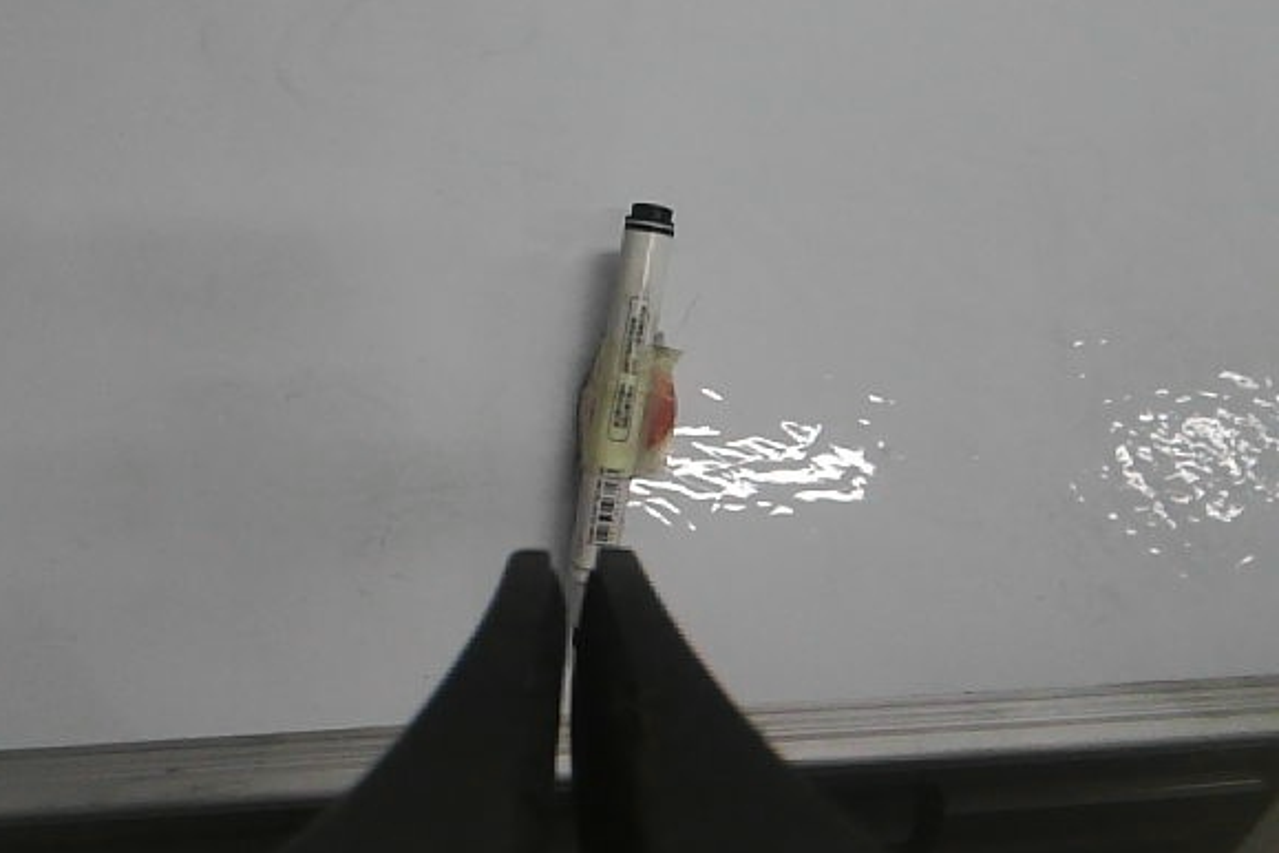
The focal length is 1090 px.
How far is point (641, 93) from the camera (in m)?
0.35
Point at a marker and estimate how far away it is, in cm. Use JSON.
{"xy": [619, 385], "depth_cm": 32.3}
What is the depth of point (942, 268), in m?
0.36
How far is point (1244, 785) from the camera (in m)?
0.47
